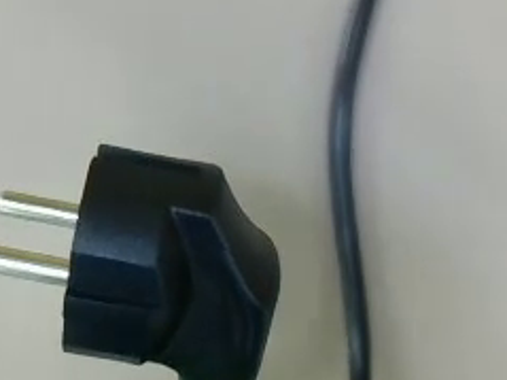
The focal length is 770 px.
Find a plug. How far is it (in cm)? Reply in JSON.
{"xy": [170, 274], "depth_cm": 11.3}
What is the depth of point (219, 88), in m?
0.230
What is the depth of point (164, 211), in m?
0.111
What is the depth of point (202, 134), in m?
0.232
